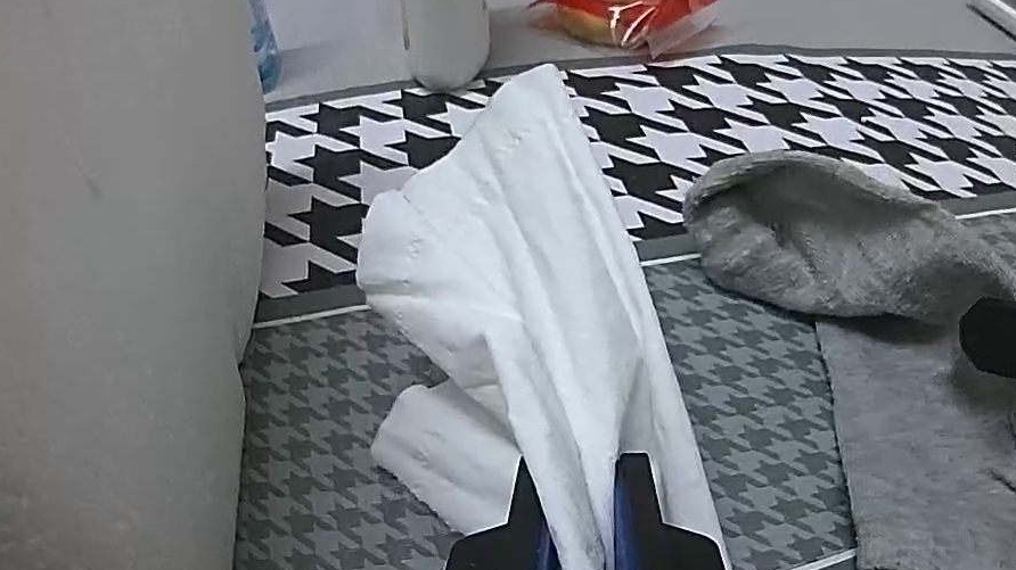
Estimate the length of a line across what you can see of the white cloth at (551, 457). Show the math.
Real size ≈ 5.9 cm
Edges: (418, 500), (688, 415)
Size in pixels = √((688 - 418)² + (500 - 415)²) = 283 px
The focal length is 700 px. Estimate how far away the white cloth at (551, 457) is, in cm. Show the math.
Depth = focal length × real size / size in pixels = 700 × 5.9 / 283 = 14.6 cm
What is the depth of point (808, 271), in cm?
19.3
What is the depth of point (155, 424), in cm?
10.6
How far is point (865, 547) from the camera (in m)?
0.14
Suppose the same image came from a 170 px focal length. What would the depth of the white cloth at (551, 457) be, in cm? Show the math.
Depth = focal length × real size / size in pixels = 170 × 5.9 / 283 = 3.5 cm
